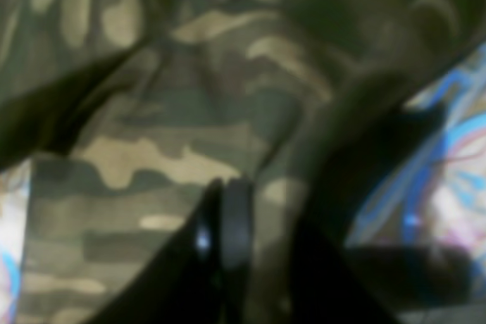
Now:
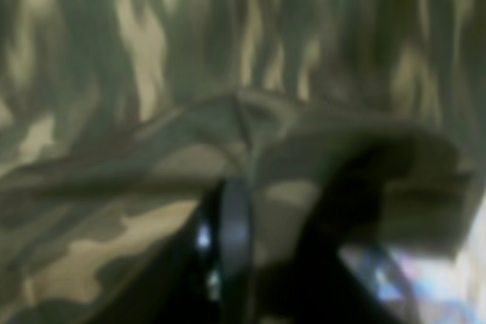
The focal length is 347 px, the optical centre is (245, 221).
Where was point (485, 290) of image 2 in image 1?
out of view
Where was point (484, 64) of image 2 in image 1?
out of view
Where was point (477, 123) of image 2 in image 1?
out of view
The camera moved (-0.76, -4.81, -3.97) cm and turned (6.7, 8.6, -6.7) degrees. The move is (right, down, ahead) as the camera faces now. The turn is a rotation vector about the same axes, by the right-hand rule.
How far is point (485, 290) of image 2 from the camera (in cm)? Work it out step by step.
Match in image 1: out of view, so can't triangulate
Depth by eye ≈ 18.9 cm
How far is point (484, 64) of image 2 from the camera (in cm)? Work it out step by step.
Match in image 1: out of view, so can't triangulate
Depth by eye ≈ 18.6 cm
